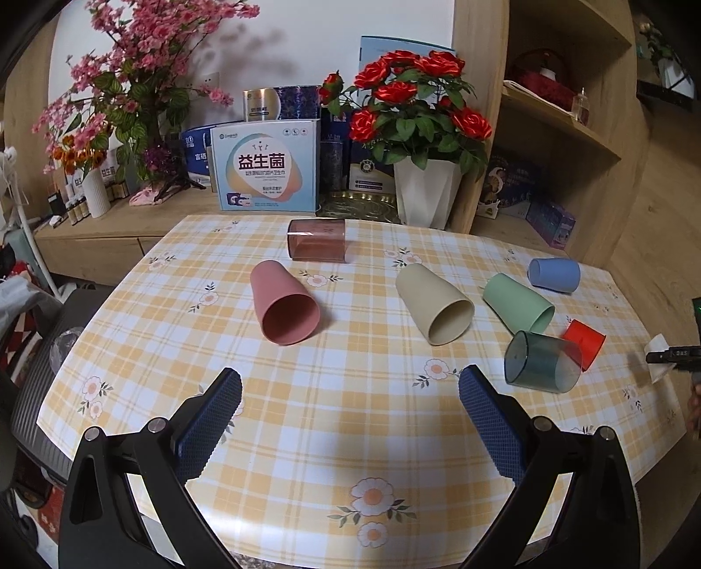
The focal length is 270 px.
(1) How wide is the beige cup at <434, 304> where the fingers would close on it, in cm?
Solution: Roughly 6.7 centimeters
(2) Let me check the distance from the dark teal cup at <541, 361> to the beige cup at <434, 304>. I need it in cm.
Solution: Roughly 14.9 centimeters
